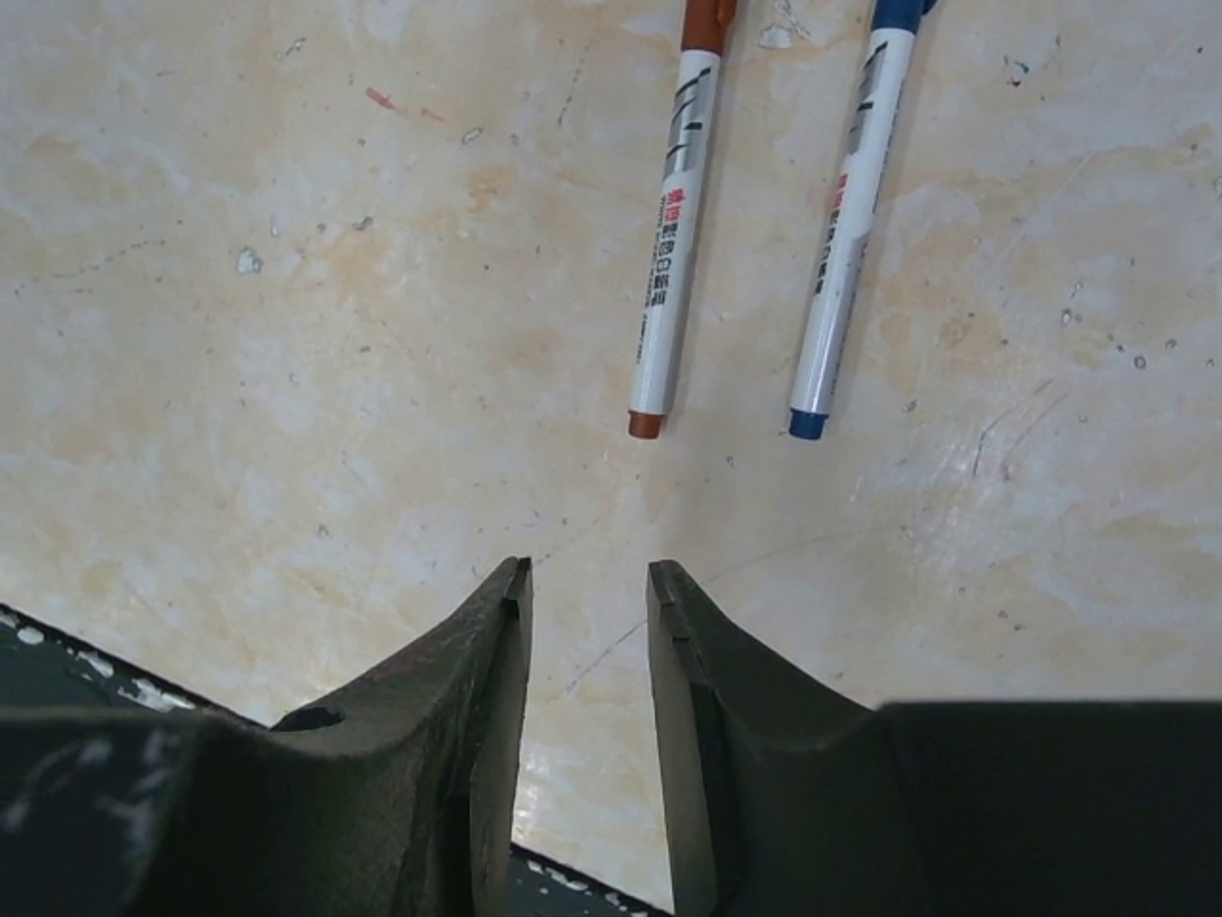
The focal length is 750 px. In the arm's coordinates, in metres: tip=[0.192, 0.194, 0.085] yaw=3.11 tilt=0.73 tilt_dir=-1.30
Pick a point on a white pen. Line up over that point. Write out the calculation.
White pen: pixel (881, 123)
Where the gripper would land: (658, 488)
Error right in the image ≈ 0.054 m
Error up in the image ≈ 0.096 m
Image right, in the arm's axes = (cos(yaw), sin(yaw)) = (cos(3.11), sin(3.11)) = (-1.000, 0.032)
Image up, in the arm's axes = (-sin(yaw), cos(yaw)) = (-0.032, -1.000)
Move = error right × image right + error up × image up = 0.054 × (-1.000, 0.032) + 0.096 × (-0.032, -1.000) = (-0.057, -0.094) m
Target = tip + move = (0.192, 0.194) + (-0.057, -0.094) = (0.135, 0.100) m
Length of the move = √((-0.057)² + (-0.094)²) = 0.110 m
Lined up before the move (within 0.02 m)? 0.110 ≥ 0.02, so no
